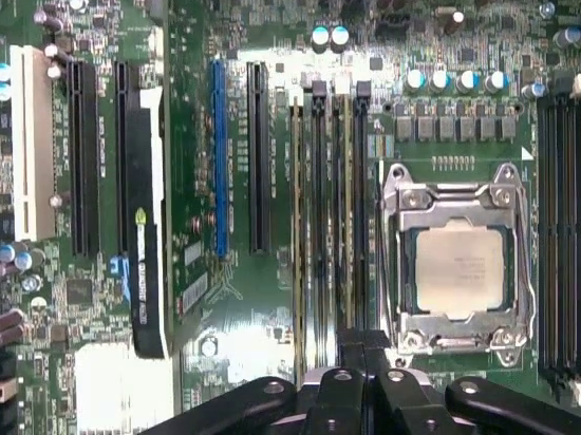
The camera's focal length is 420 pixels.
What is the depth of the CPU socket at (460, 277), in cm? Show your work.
Actual span ≈ 8.3 cm
Edge pixels: (454, 183), (466, 351)
Span in pixels = √((466 − 454)² + (351 − 183)²) = 168 px
Distance = focal length × actual span / span in pixels = 420 × 8.3 / 168 = 20.8 cm
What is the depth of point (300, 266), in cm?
20.2
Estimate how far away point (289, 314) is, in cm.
20.4
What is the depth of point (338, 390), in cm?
10.3
